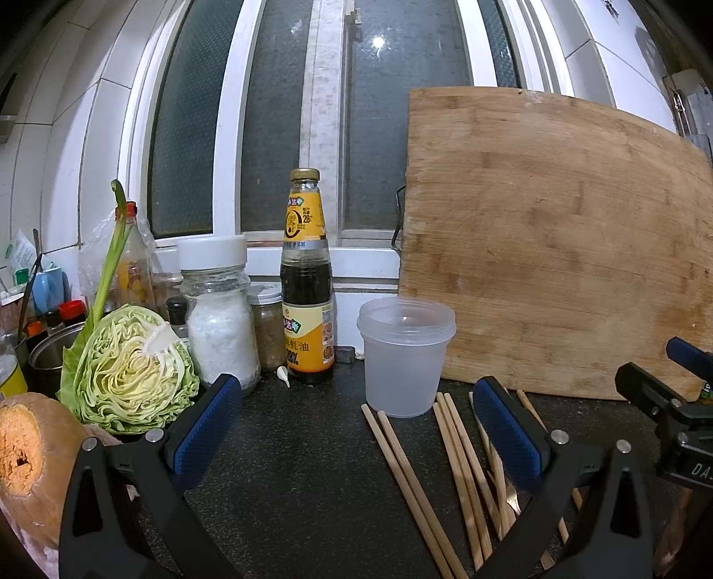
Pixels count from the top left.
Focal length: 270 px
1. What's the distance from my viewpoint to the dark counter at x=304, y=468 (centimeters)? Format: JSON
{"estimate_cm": 19}
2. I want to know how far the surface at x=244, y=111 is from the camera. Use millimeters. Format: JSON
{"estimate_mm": 314}
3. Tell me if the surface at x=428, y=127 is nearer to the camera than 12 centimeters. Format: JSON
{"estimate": false}
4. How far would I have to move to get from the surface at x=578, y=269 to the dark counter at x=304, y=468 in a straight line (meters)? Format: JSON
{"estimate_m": 0.34}
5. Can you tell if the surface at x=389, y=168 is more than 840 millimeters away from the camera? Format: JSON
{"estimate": false}
